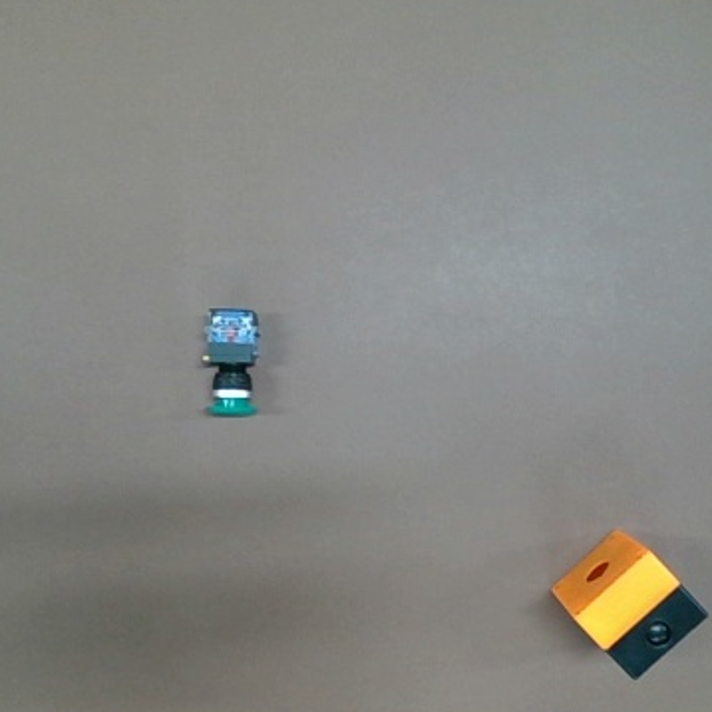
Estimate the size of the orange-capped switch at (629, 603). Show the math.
Real span ≈ 8.8 cm
Edges: (587, 557), (669, 646)
Apparent span = √((669 − 587)² + (646 − 557)²) = 121 px
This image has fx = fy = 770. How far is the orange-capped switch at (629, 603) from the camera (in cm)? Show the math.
Depth = focal length × real span / apparent span = 770 × 8.8 / 121 = 56.0 cm
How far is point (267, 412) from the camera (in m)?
0.599
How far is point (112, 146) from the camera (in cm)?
57.6
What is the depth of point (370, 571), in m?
0.614
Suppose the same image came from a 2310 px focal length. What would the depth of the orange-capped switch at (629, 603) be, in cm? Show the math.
Depth = focal length × real span / apparent span = 2310 × 8.8 / 121 = 168.0 cm
